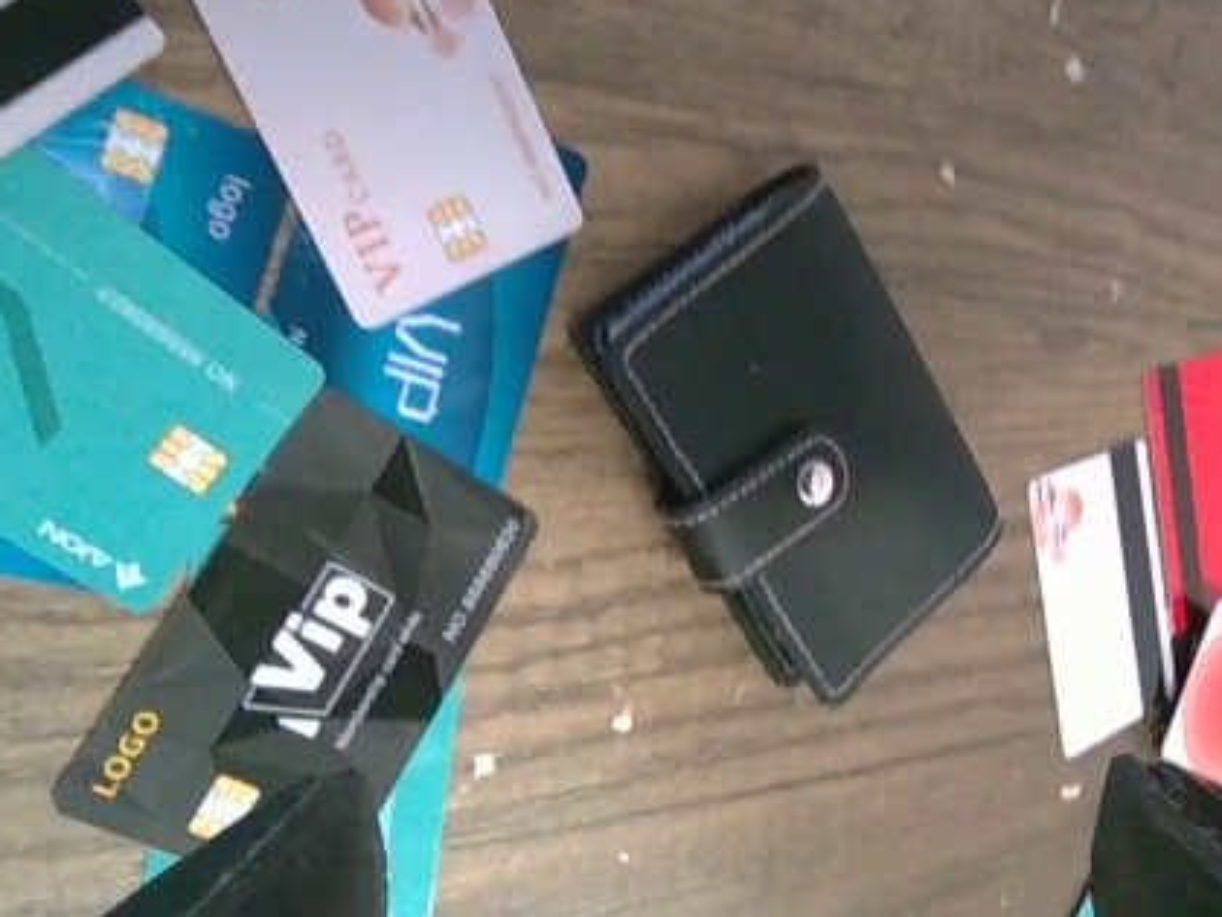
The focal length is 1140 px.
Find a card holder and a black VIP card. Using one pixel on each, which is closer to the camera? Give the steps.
Card holder: pixel (795, 423), depth ≈ 25.3 cm
Black VIP card: pixel (301, 627), depth ≈ 21.3 cm
Comparison: 21.3 < 25.3
Closer: black VIP card
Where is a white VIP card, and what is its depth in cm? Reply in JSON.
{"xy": [359, 59], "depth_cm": 21.6}
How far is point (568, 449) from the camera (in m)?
0.244
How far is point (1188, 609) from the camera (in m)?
0.370
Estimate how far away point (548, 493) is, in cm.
24.2
